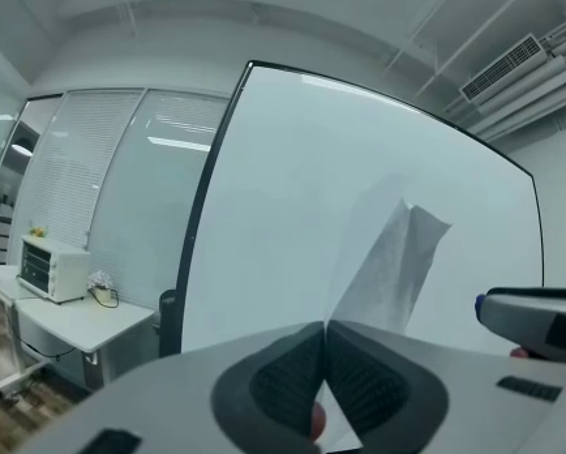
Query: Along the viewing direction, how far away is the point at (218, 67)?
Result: Roughly 1507 millimetres.
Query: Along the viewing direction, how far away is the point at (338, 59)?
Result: Roughly 1647 millimetres.
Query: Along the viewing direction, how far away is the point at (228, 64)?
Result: Roughly 1520 millimetres.
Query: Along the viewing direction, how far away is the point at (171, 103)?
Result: Roughly 1436 millimetres.
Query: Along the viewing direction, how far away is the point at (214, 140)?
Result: Roughly 387 millimetres.
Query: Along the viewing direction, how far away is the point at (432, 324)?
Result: Roughly 325 millimetres.
